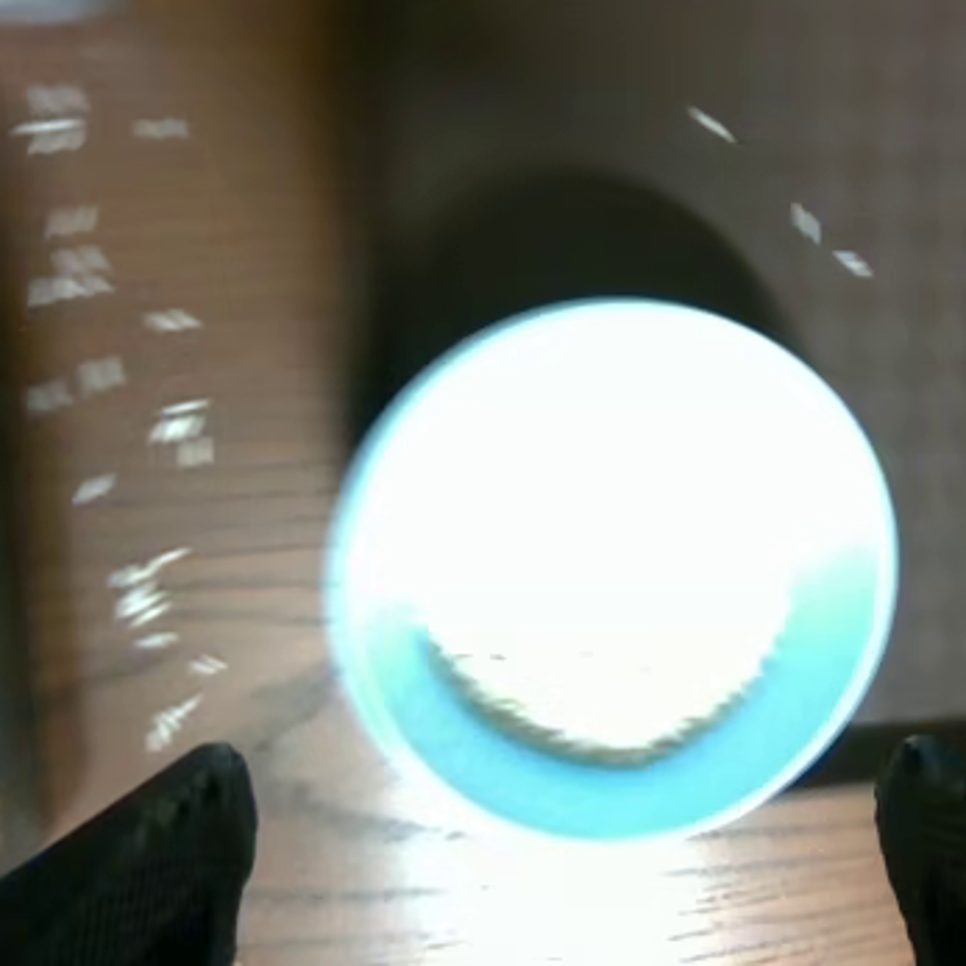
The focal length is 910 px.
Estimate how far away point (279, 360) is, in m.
0.218
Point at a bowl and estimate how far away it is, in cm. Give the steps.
Location: (608, 407)
Edges: (327, 569), (897, 569)
Apparent size = 897 - 327 = 570 px
Physical size ≈ 12.1 cm
Distance from the camera = focal length · physical size / apparent size = 910 · 12.1 / 570 = 19.3 cm
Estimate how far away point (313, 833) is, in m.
0.239
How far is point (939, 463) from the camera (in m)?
0.250
